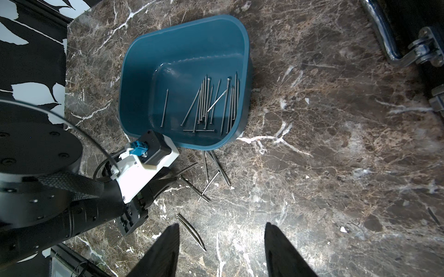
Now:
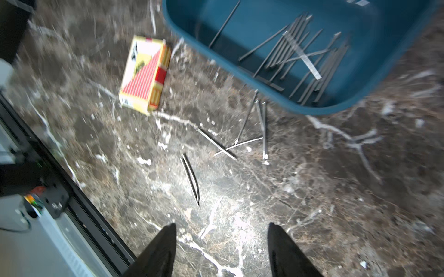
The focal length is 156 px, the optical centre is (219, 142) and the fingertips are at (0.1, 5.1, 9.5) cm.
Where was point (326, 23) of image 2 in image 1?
[220, 74]
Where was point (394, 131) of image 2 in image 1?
[296, 115]
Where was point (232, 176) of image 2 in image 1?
[216, 212]
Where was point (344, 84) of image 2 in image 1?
[242, 105]
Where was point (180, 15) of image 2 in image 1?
[133, 124]
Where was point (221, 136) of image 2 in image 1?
[196, 186]
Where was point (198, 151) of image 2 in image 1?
[186, 206]
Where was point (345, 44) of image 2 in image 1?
[236, 80]
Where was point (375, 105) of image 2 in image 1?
[274, 106]
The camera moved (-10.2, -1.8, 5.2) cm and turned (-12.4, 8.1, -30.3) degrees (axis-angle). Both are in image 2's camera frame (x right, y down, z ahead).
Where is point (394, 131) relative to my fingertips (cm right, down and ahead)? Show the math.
In image 1: (296, 115)
Lens distortion: small
Corrected for the turn = (296, 115) rotated by (12.4, -8.1, 30.3) degrees = (284, 120)
Parallax in x = 284 - 394 = -110 px
Pixels from centre = 284 - 219 = 65 px
Depth = (focal length · move right - pixels from centre · move ahead) / parallax = (156 · (-10.2) - 65 · 5.2) / (-110) = (-1591.2 - 338) / (-110) = -1929.2 / (-110) = 17.5 cm
Right of the camera ≈ 19.7 cm
Down from the camera ≈ -1.1 cm
Offset = (right, down, depth) - fingertips = (19.7, -1.1, 17.5) - (0.1, 5.1, 9.5) = (19.6, -6.2, 8.0) cm
Would the fingertips close on that exact spot? no
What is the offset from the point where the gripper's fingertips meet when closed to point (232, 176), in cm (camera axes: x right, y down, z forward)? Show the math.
In image 1: (216, 212)
Lens distortion: small
Corrected for the turn = (216, 212) rotated by (12.4, -8.1, 30.3) degrees = (170, 161)
Parallax in x = 170 - 232 = -62 px
Pixels from centre = 170 - 219 = -49 px
Depth = (focal length · move right - pixels from centre · move ahead) / parallax = (156 · (-10.2) - (-49) · 5.2) / (-62) = (-1591.2 - (-254.8)) / (-62) = -1336.4 / (-62) = 21.6 cm
Right of the camera ≈ 1.8 cm
Down from the camera ≈ 4.5 cm
Offset = (right, down, depth) - fingertips = (1.8, 4.5, 21.6) - (0.1, 5.1, 9.5) = (1.7, -0.6, 12.1) cm
Would the fingertips close on that exact spot? no
